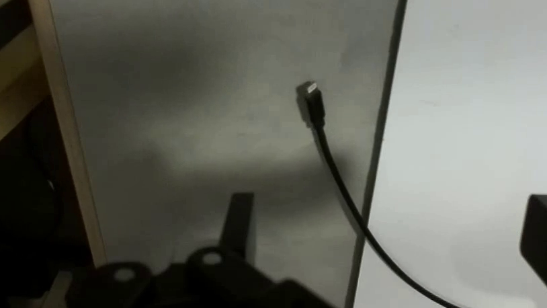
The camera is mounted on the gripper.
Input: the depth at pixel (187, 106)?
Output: Roughly 250 mm
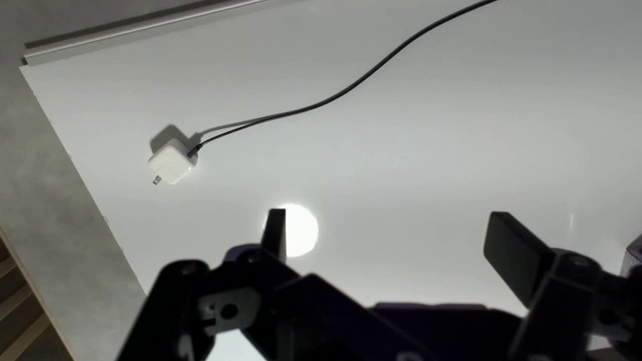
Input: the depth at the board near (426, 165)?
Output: Roughly 533 mm
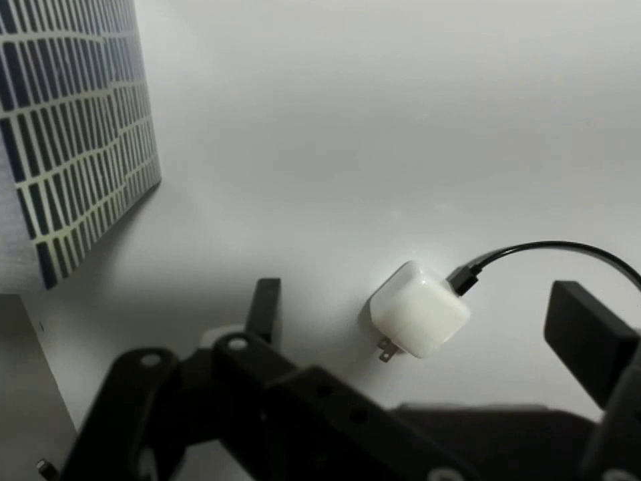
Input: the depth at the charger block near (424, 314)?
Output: Roughly 286 mm
